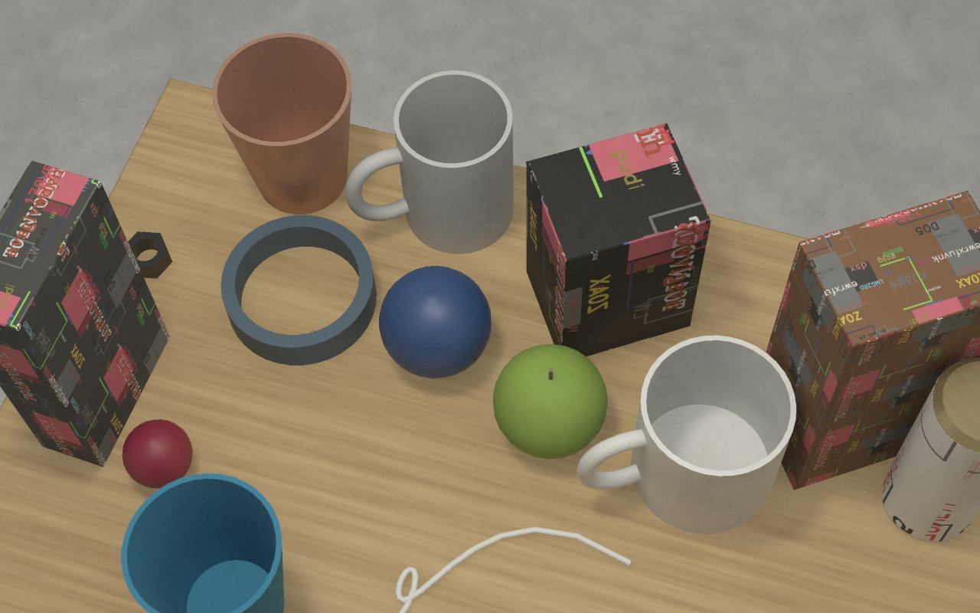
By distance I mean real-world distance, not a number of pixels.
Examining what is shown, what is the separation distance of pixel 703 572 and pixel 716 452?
0.238 feet

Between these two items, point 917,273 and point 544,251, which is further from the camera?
point 544,251

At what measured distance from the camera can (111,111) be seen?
1.909 meters

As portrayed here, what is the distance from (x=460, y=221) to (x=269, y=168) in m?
0.120

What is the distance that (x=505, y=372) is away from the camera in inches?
34.00

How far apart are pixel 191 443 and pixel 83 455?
6.3 centimetres

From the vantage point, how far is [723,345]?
2.733 feet

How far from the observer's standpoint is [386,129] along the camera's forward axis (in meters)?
1.886

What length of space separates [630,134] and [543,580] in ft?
0.838

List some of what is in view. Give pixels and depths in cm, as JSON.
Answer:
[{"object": "nut", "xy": [151, 243], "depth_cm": 95.9}, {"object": "mug", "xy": [706, 427], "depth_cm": 89.3}]

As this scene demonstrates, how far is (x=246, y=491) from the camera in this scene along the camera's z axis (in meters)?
0.786

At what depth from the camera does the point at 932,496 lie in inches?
31.78

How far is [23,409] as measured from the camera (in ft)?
2.790

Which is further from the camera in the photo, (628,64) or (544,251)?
(628,64)

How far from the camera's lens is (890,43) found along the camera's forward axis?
193.3 centimetres

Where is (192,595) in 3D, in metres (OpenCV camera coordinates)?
(-0.167, 0.162, 0.851)

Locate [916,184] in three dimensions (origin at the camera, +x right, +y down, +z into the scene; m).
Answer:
(0.515, -0.147, 1.830)

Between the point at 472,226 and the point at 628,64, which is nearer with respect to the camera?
the point at 472,226
